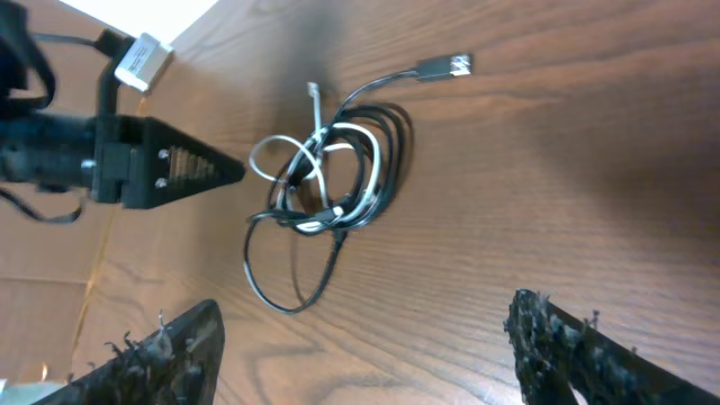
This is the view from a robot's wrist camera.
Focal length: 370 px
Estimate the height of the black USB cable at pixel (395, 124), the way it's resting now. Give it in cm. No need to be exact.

I'd say 3 centimetres.

